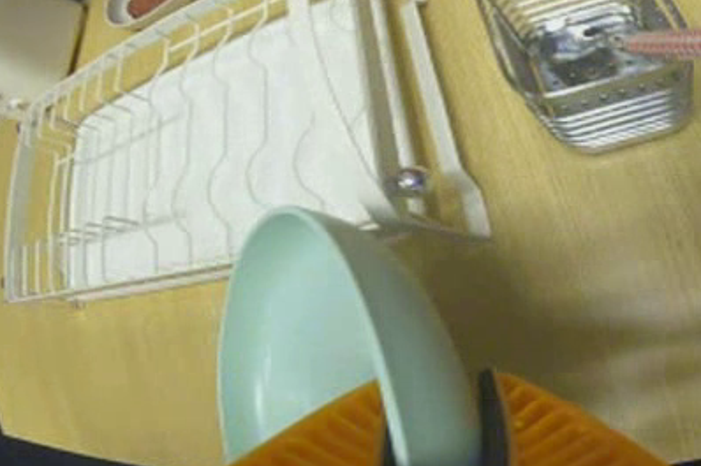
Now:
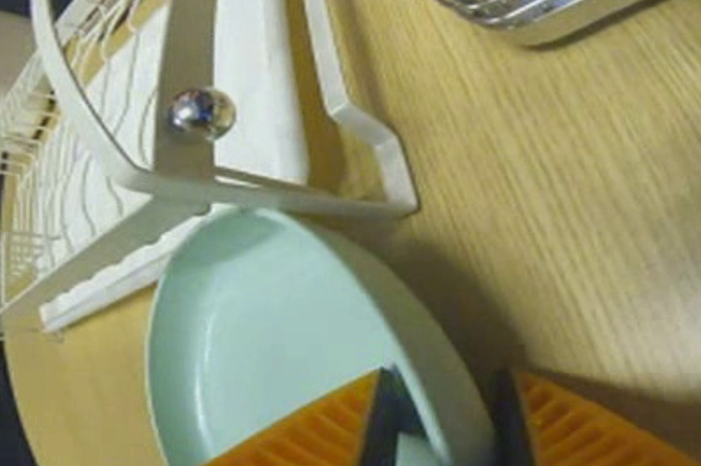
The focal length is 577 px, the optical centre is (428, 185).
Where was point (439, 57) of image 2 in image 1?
[515, 142]
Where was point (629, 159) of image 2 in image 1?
[629, 235]
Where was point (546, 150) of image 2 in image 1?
[581, 222]
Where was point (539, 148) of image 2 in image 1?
[577, 220]
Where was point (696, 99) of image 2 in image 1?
[672, 208]
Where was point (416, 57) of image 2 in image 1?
[497, 137]
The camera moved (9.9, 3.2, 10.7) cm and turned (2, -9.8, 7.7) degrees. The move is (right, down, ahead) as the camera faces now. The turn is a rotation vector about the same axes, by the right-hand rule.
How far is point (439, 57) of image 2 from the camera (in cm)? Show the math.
Match in image 1: (515, 142)
Lens distortion: too large to triangulate
Depth by eye ≈ 21.7 cm
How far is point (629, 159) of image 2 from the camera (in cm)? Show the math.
Match in image 1: (629, 235)
Lens distortion: too large to triangulate
Depth by eye ≈ 16.1 cm
